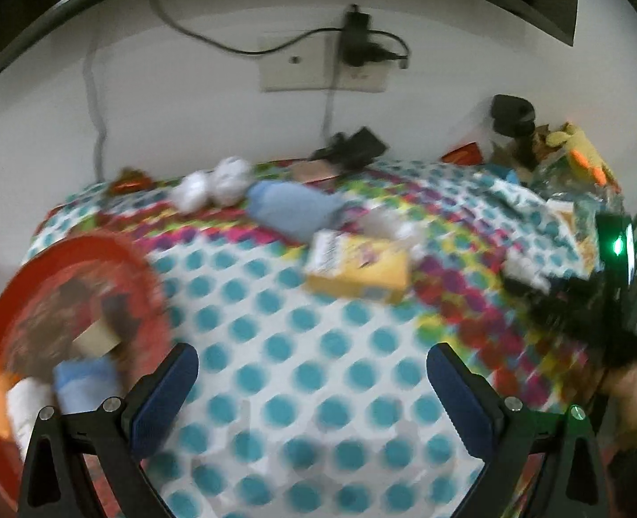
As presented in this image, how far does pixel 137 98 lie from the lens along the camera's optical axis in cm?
26.8

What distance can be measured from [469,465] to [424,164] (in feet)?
1.39

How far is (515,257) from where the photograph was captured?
24.1cm

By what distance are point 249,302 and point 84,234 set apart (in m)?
0.22

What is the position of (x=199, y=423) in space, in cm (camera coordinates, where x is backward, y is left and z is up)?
(-16.0, 8.6, -12.0)

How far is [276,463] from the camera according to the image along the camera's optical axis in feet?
0.48

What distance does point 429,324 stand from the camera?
223mm

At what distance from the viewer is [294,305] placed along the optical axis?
234 millimetres

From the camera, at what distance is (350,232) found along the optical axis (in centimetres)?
29.7

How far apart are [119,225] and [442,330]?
400mm

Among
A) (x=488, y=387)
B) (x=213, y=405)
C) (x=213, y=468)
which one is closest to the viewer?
(x=488, y=387)

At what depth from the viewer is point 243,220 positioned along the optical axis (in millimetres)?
305

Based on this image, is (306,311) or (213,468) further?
(306,311)

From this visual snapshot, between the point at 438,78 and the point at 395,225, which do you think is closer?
the point at 395,225

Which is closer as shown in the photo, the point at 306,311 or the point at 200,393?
the point at 200,393

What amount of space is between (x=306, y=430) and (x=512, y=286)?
9.29 inches

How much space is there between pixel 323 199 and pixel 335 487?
0.795 ft

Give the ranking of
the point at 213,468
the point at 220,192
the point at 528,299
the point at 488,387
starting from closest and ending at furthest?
1. the point at 488,387
2. the point at 213,468
3. the point at 528,299
4. the point at 220,192

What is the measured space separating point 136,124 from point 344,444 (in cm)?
45.0

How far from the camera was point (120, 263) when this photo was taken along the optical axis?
25.2 centimetres

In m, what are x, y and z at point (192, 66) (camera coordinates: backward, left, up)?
(-0.261, 0.160, 0.250)

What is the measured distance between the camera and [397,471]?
0.14 metres

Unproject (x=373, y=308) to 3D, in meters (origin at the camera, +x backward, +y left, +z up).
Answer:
(-0.234, -0.048, -0.043)
